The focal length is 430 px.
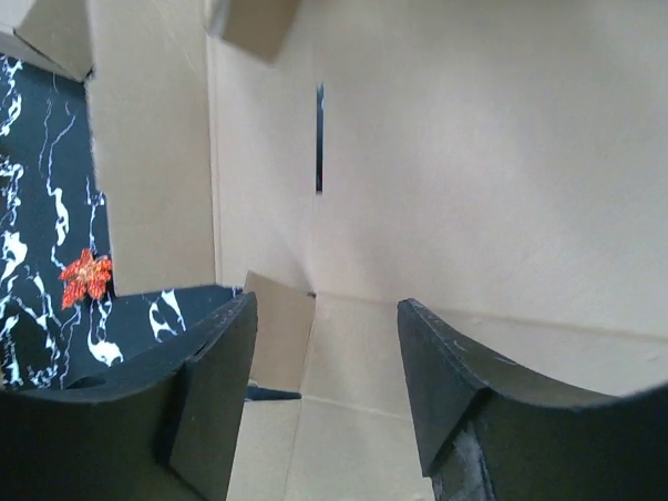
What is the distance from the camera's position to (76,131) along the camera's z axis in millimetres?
370

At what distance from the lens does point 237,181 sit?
0.891 ft

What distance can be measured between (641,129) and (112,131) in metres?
0.28

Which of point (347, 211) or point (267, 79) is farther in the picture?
point (347, 211)

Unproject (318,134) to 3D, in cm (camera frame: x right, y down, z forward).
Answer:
(-0.9, -6.9, 25.8)

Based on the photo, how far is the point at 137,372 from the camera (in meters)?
0.08

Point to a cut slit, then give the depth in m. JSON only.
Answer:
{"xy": [320, 137], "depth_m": 0.259}

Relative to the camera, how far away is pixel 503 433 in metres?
0.07

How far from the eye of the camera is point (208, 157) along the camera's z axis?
10.43 inches

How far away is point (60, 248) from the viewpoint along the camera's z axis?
33.9 cm

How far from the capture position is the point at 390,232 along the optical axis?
0.25 metres

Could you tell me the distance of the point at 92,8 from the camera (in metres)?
0.21

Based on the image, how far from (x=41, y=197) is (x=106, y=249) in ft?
0.32

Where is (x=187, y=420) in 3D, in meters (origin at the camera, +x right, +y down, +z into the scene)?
(-0.029, 0.034, 0.086)

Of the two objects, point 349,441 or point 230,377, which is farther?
point 349,441

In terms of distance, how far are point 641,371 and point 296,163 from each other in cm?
21.0

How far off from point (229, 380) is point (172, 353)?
0.078 feet

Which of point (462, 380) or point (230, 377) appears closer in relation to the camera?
point (462, 380)
